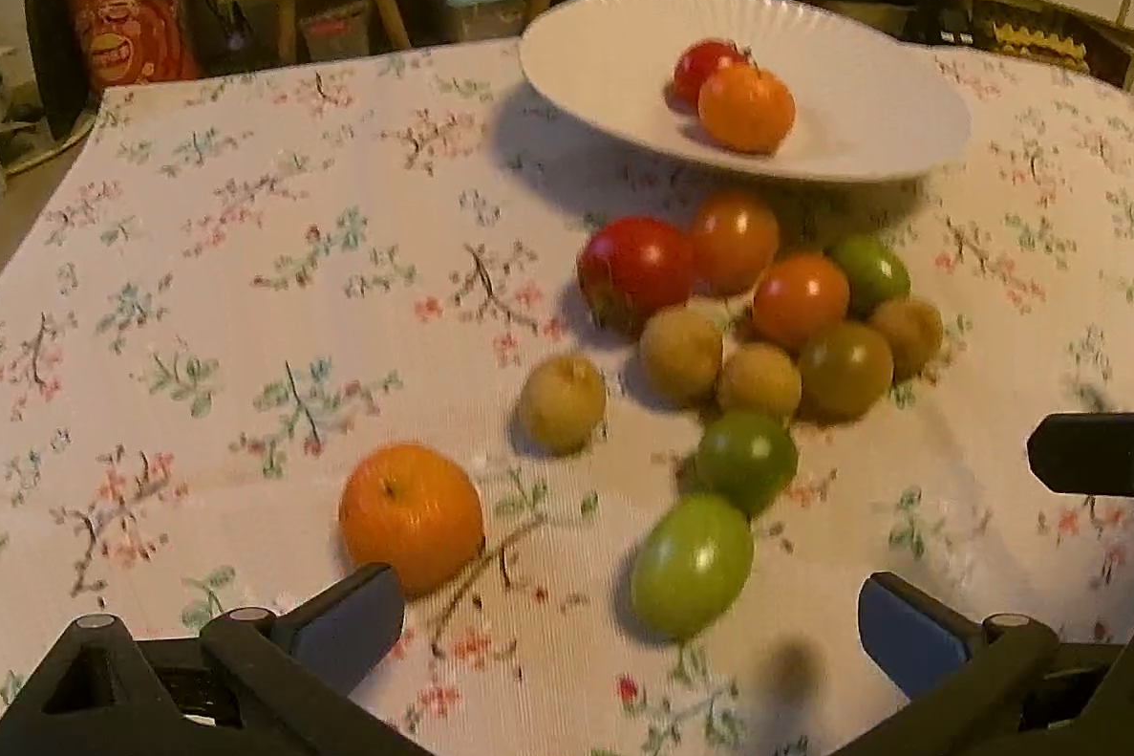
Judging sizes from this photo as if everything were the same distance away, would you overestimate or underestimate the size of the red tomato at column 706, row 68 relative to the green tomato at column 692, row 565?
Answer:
Underestimate
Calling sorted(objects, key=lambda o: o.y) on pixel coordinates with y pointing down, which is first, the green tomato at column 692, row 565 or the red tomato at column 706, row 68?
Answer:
The red tomato
